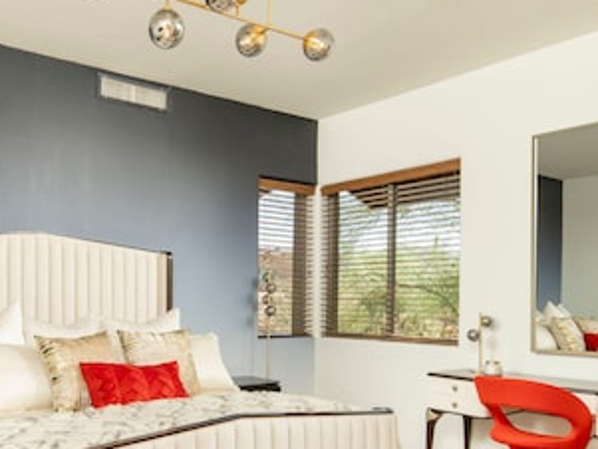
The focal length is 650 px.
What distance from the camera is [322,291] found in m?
5.92

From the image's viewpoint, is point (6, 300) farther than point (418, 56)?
No

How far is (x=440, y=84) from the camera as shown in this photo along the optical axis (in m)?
5.30

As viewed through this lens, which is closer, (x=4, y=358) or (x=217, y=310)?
(x=4, y=358)

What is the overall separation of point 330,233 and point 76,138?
247 centimetres

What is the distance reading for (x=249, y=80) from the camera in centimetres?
499

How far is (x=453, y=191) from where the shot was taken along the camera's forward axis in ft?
17.0

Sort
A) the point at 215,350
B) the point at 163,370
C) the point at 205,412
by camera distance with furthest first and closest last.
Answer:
1. the point at 215,350
2. the point at 163,370
3. the point at 205,412

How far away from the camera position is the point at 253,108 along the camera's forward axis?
5624 mm

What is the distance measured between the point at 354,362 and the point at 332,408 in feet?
8.57

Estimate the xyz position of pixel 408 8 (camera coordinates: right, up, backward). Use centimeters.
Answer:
(57, 118, -397)

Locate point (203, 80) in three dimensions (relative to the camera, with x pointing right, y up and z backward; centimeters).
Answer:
(-73, 106, -495)

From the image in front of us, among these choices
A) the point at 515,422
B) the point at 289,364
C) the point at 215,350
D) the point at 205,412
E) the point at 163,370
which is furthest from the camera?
the point at 289,364

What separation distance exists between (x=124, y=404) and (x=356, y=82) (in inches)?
125

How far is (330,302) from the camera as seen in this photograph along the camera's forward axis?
5857 mm

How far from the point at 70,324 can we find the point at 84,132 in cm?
142

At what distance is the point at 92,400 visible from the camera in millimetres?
2956

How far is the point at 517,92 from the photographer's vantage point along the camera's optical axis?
15.9ft

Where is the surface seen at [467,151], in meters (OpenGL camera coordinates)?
(1.17, 0.49, -5.10)

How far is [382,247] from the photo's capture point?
5.58 m

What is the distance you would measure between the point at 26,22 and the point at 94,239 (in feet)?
4.81

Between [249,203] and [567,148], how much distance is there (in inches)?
90.3

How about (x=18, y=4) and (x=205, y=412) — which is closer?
(x=205, y=412)
